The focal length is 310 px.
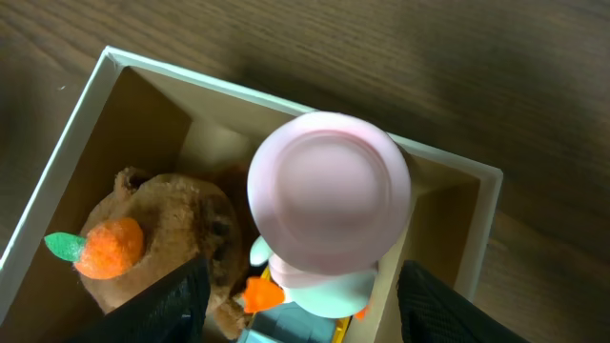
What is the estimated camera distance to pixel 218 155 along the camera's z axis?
0.777ft

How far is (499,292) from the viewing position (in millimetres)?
211

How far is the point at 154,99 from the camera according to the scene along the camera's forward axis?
0.184 m

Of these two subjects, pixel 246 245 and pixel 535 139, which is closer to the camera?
pixel 246 245

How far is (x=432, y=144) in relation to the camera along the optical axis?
0.230m

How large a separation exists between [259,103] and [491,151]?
0.181 m

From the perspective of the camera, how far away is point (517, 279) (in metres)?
0.212

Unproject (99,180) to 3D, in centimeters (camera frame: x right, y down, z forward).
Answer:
(-10.7, 0.5, 16.2)

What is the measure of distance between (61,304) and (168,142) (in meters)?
0.111

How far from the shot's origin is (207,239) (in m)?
0.127

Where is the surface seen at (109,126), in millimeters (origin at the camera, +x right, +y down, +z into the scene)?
(-98, -22, 155)

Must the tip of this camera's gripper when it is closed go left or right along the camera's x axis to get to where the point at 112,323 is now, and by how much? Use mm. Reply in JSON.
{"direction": "left", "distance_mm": 34}

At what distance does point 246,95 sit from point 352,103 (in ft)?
0.388

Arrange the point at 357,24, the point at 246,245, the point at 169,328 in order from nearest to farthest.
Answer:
1. the point at 169,328
2. the point at 246,245
3. the point at 357,24

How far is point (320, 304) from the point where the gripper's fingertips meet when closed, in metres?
0.049

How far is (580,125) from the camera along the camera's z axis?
0.226 m

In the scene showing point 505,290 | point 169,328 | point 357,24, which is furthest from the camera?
point 357,24

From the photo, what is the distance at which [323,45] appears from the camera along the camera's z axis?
0.810 ft

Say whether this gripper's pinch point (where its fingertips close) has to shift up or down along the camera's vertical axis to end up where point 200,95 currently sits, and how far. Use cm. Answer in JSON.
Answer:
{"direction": "up", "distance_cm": 7.4}

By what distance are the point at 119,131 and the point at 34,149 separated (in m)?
0.145

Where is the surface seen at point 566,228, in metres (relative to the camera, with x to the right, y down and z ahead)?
(0.186, 0.041, 0.215)

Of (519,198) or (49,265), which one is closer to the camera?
(49,265)

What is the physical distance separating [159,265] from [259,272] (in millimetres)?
57

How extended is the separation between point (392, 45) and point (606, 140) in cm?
17.0

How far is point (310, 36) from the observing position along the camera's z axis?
249 millimetres

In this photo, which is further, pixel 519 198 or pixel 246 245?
pixel 519 198

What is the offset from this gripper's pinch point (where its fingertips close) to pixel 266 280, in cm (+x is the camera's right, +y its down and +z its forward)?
(-1.8, 2.1, 6.2)
